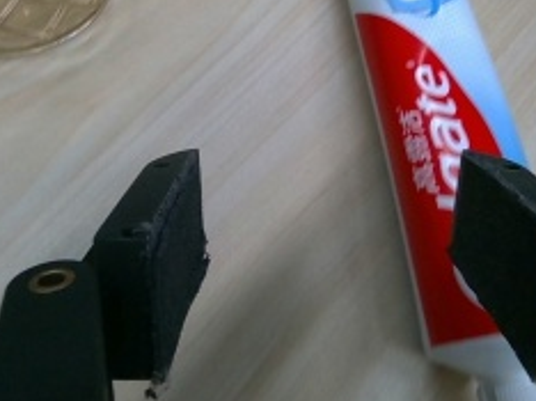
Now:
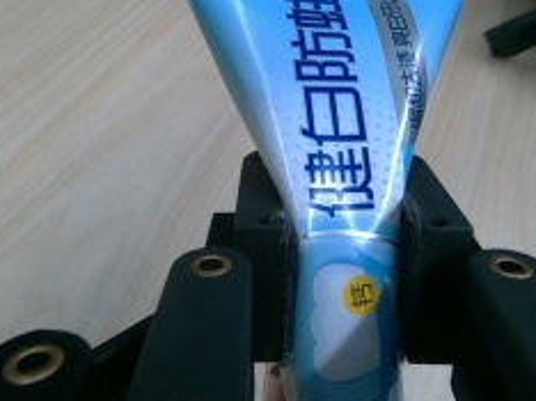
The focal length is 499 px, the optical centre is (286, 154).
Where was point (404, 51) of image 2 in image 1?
moved
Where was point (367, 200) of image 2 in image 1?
moved
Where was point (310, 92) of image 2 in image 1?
moved
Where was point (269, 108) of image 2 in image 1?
moved
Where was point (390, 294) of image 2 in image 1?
moved
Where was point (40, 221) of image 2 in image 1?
out of view
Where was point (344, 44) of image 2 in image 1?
moved
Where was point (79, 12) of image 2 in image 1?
out of view
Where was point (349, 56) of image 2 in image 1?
moved
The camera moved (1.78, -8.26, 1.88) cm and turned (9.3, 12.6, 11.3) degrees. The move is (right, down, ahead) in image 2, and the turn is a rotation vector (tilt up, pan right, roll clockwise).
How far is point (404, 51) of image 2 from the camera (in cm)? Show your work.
In image 1: it moved, so can't triangulate
Estimated depth ≈ 8.9 cm
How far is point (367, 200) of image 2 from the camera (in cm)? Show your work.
In image 1: it moved, so can't triangulate
Estimated depth ≈ 8.3 cm
